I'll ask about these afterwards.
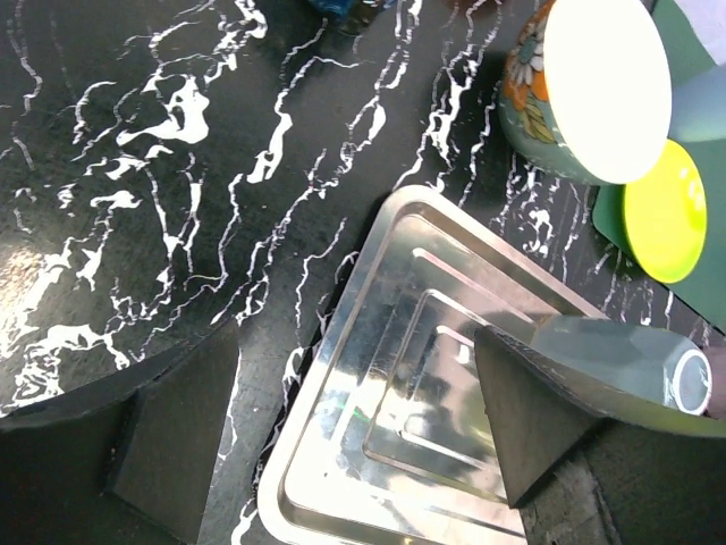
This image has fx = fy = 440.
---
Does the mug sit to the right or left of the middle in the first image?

Right.

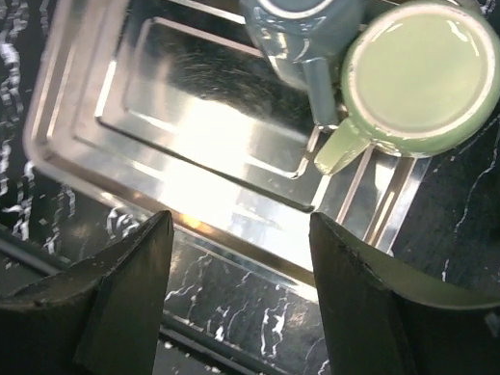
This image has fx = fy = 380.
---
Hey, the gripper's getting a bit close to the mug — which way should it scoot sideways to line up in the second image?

Right.

